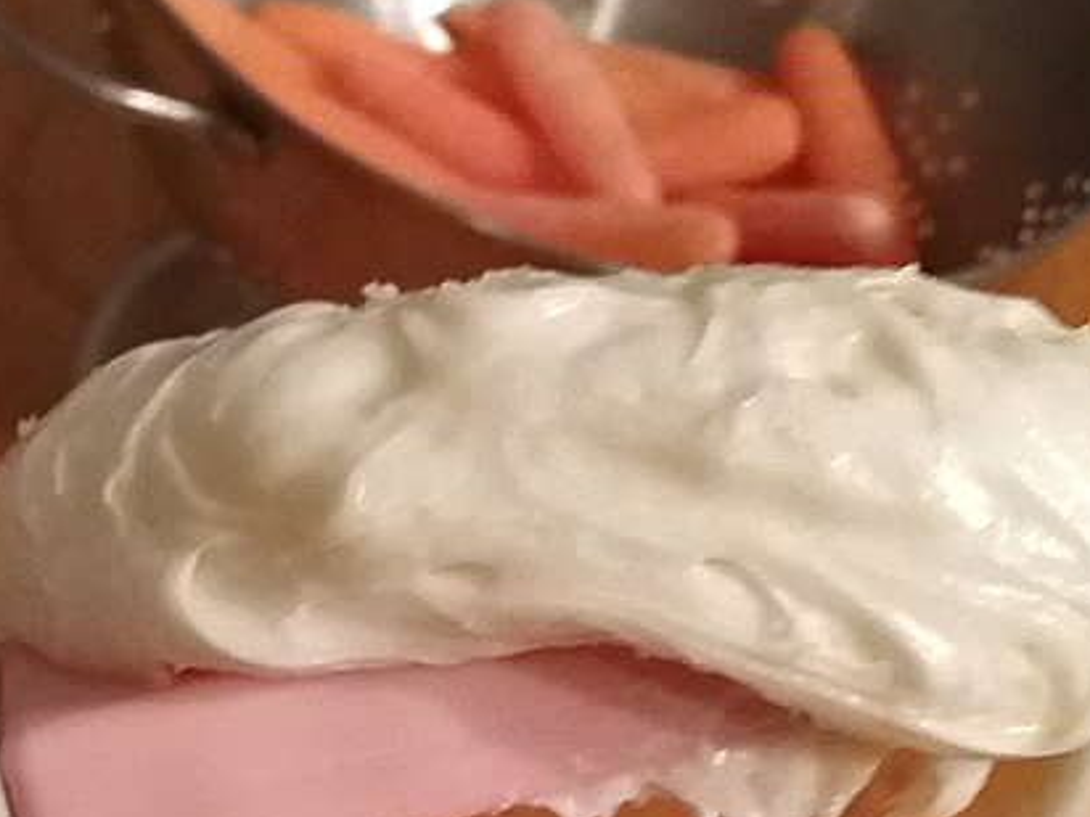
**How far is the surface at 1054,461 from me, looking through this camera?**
34.2 cm

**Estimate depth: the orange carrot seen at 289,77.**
54.2 cm

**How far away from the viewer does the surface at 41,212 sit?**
55.6 cm

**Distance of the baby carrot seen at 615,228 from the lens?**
52.4 cm

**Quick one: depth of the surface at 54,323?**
53.9 cm

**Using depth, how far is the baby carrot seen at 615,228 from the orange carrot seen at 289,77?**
6.9 cm

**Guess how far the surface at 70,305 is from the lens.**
54.3 cm

